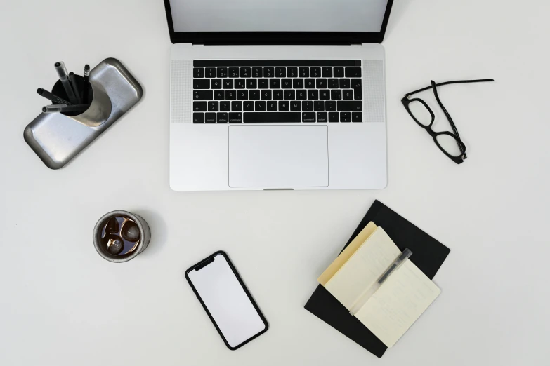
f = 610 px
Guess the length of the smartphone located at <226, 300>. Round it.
Maybe 15 cm.
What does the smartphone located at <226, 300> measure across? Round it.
Roughly 7 cm.
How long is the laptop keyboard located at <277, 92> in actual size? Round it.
27 cm end to end.
